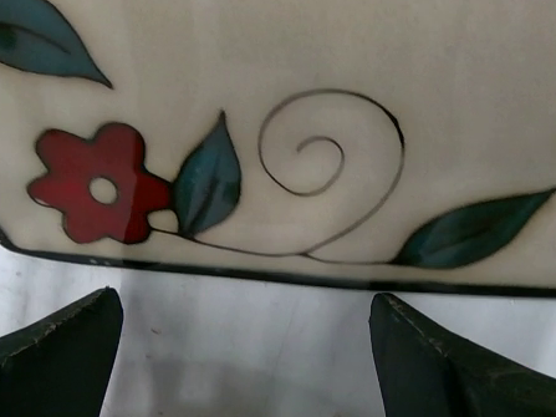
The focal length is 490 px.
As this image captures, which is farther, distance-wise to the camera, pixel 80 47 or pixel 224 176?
pixel 224 176

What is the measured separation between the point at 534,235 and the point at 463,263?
0.064ft

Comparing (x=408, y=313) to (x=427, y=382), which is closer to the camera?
(x=427, y=382)

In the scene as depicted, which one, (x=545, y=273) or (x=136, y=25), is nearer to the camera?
(x=136, y=25)

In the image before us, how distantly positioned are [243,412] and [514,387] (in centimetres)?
10.4

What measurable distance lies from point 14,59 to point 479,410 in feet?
0.37

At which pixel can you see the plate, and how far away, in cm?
[282,106], 11.2 cm

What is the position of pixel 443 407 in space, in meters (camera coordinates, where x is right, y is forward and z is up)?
(0.030, 0.087, -0.036)

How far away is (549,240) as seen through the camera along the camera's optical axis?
13.4cm

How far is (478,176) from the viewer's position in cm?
12.2

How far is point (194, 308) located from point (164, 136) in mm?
61

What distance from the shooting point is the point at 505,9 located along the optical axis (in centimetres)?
9.2

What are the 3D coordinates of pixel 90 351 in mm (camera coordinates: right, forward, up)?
(-48, 121, -37)

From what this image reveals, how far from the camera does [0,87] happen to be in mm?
111

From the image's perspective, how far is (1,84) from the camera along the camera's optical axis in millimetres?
110

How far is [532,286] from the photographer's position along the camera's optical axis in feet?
0.47

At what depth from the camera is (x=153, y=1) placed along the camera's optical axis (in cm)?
9.6

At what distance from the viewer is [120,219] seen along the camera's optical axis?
5.47 inches
